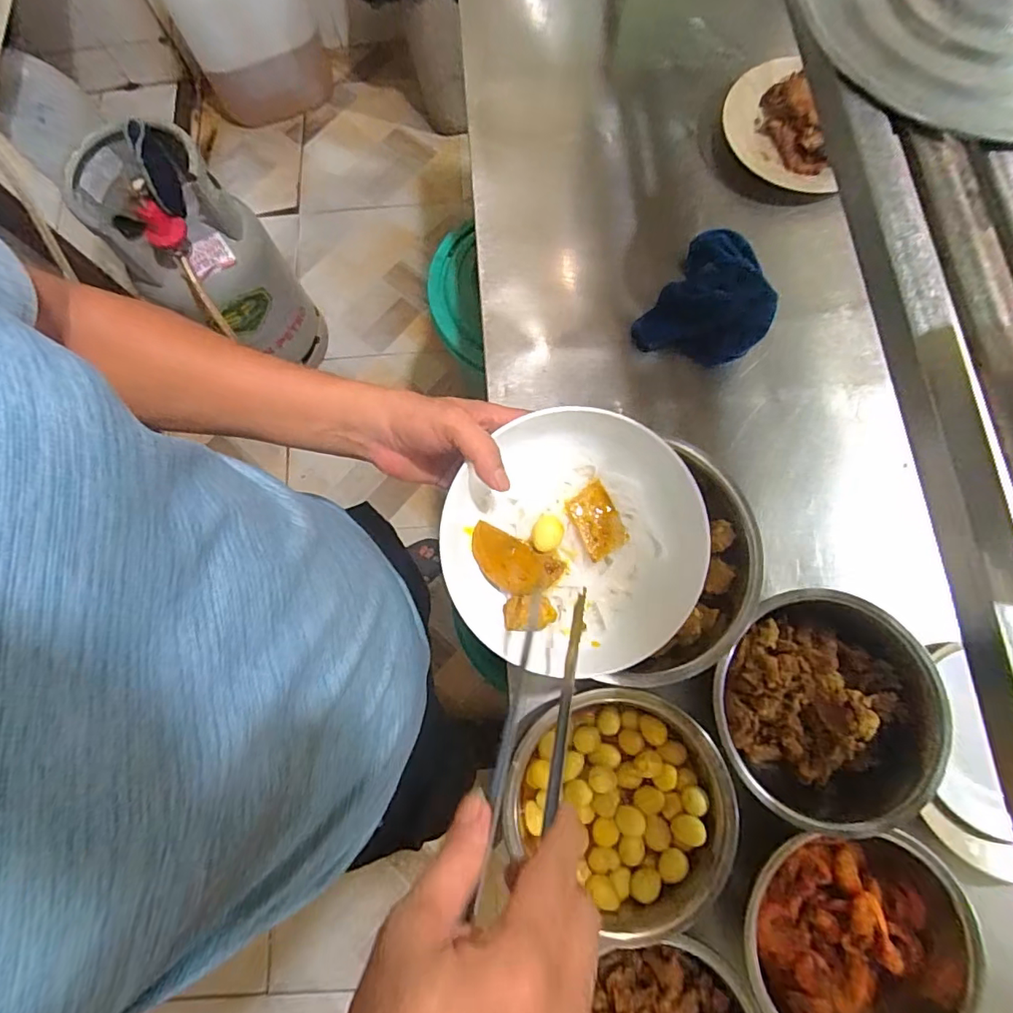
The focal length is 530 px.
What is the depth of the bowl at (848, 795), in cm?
52.2
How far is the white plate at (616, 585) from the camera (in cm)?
40.6
